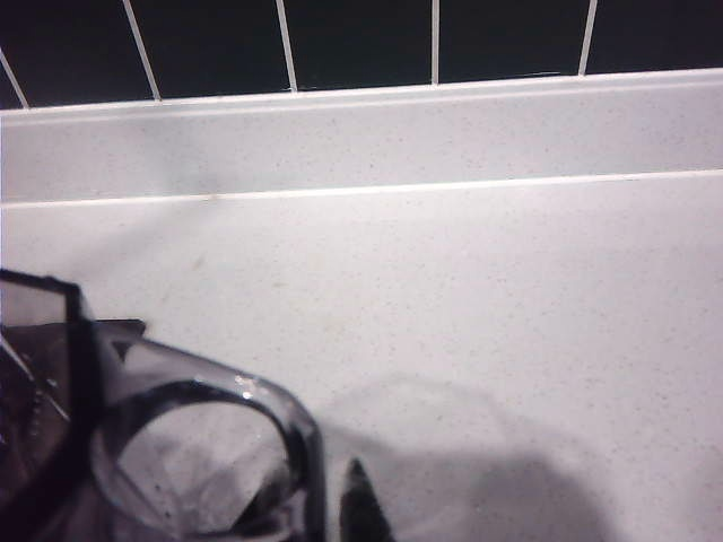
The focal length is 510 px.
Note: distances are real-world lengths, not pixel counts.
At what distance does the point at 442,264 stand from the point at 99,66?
212 mm

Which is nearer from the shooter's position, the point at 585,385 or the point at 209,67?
the point at 585,385

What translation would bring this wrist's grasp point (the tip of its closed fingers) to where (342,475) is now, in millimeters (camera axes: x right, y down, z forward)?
(1, 29, 69)

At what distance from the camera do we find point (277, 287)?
241 millimetres

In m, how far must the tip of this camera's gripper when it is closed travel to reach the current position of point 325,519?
0.069

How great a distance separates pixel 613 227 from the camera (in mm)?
259

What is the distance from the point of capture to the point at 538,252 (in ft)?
0.815

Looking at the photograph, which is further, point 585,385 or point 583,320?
point 583,320

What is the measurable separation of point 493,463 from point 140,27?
26.3 centimetres

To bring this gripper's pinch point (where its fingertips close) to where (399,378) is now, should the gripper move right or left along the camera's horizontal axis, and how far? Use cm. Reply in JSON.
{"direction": "right", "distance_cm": 2.1}

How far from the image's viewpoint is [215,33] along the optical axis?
0.266 metres

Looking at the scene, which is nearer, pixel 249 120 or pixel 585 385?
pixel 585 385

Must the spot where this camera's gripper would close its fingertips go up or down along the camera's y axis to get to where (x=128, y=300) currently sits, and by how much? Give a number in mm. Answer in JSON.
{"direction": "up", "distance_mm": 22}

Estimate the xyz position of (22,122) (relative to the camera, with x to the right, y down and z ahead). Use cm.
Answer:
(-19.2, -8.2, 28.6)

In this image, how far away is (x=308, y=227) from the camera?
0.917 feet

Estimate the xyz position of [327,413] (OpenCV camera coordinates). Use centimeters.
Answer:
(-1.5, 5.2, 18.4)

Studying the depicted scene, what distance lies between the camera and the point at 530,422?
0.574ft

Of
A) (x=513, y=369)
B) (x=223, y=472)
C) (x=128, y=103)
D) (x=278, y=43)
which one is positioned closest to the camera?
(x=223, y=472)

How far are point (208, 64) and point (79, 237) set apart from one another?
0.119 meters

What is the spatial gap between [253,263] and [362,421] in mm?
110

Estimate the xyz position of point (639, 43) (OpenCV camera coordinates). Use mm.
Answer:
(138, -115, 262)

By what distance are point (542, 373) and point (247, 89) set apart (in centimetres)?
21.1

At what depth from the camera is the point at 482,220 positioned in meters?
0.273

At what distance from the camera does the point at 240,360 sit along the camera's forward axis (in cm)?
20.7

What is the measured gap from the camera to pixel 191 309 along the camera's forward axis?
23.3cm

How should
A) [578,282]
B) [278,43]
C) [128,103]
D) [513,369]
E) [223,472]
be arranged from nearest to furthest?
[223,472], [513,369], [578,282], [278,43], [128,103]

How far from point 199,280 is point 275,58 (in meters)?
0.124
